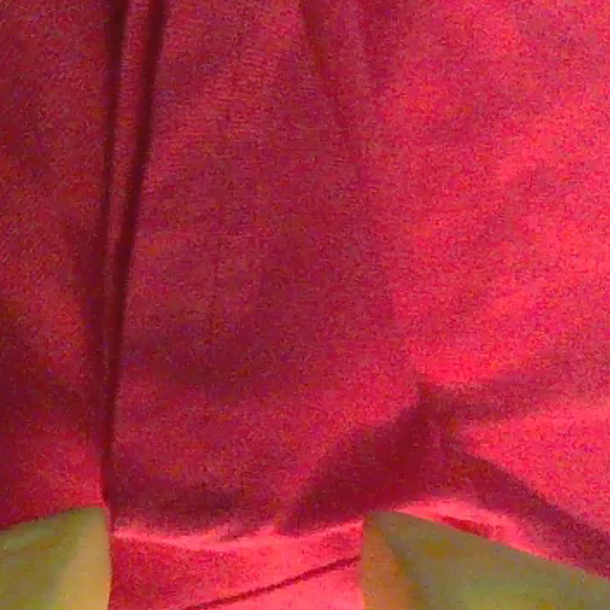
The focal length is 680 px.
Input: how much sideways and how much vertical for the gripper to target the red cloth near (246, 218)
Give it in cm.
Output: 0.2 centimeters right; 3.3 centimeters up
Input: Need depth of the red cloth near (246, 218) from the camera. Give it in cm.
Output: About 11.3 centimeters
